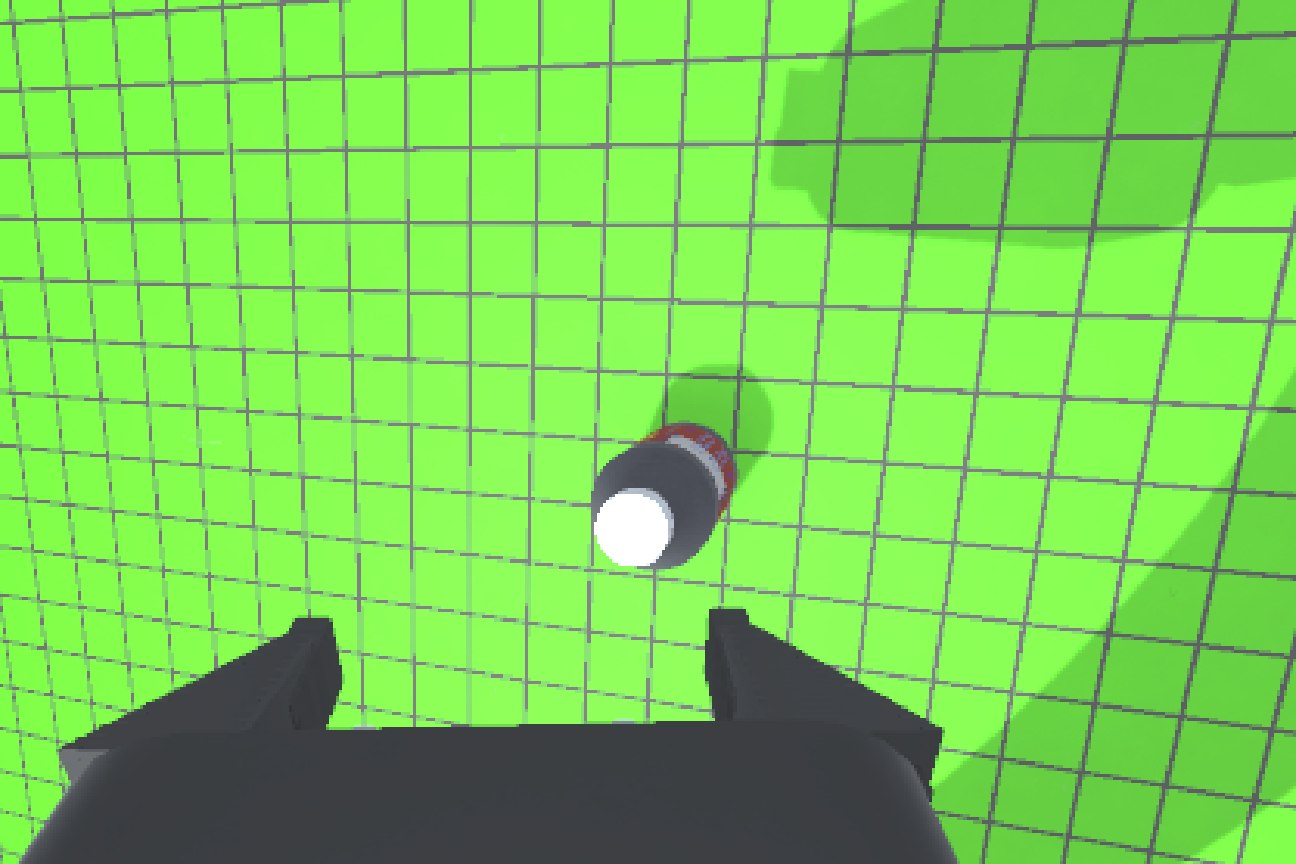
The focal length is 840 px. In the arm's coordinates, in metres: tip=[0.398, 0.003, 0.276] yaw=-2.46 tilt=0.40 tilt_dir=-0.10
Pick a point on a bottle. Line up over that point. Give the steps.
Bottle: at (663, 495)
Where the gripper would land: (720, 435)
Gap right in the image ≈ -0.010 m
Gap up in the image ≈ -0.010 m
Image right, in the arm's axes = (cos(yaw), sin(yaw)) = (cos(-2.46), sin(-2.46)) = (-0.777, -0.630)
Image up, in the arm's axes = (-sin(yaw), cos(yaw)) = (0.630, -0.777)
Move = gap right * image right + gap up * image up = -0.010 * (-0.777, -0.630) + (-0.010) * (0.630, -0.777) = (0.001, 0.014) m
Goal = tip + move = (0.398, 0.003) + (0.001, 0.014) = (0.399, 0.017) m
Distance to move = sqrt(0.001^2 + 0.014^2) = 0.014 m
Lined up before moving (within 0.02 m)? 0.014 < 0.02, so yes
